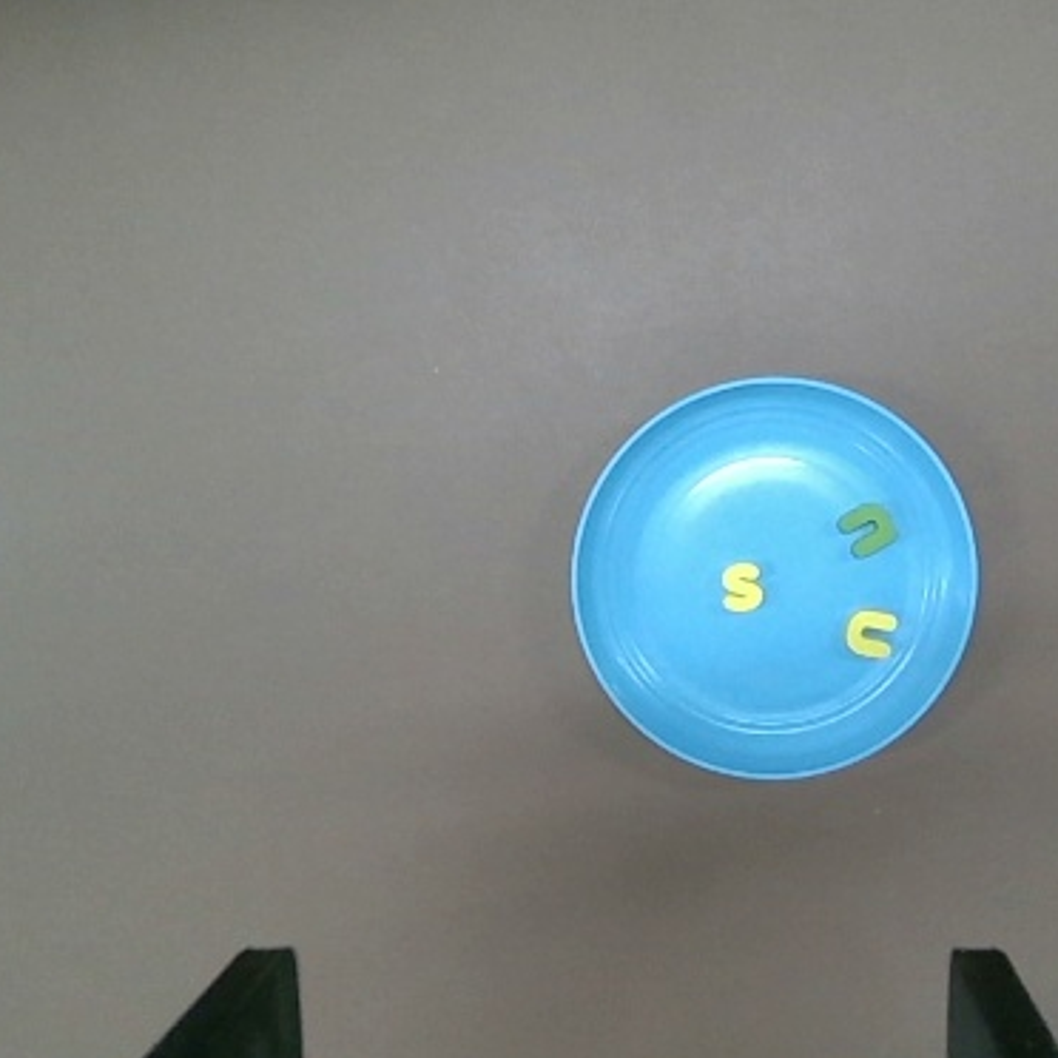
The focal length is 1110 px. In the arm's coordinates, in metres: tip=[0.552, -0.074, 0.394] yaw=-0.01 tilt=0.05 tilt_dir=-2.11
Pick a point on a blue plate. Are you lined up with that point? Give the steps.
Blue plate: pixel (689, 686)
Going straight down, the gripper lands at: (697, 577)
Error right in the picture ≈ -0.004 m
Error up in the picture ≈ -0.055 m
Picture right, in the arm's axes = (cos(yaw), sin(yaw)) = (cos(-0.01), sin(-0.01)) = (1.000, -0.010)
Picture up, in the arm's axes = (-sin(yaw), cos(yaw)) = (0.010, 1.000)
Move = error right × picture right + error up × picture up = -0.004 × (1.000, -0.010) + (-0.055) × (0.010, 1.000) = (-0.005, -0.055) m
Goal = tip + move = (0.552, -0.074) + (-0.005, -0.055) = (0.547, -0.129) m
Distance to move = √((-0.005)² + (-0.055)²) = 0.055 m
Lined up (within 0.02 m)? 0.055 ≥ 0.02, so no
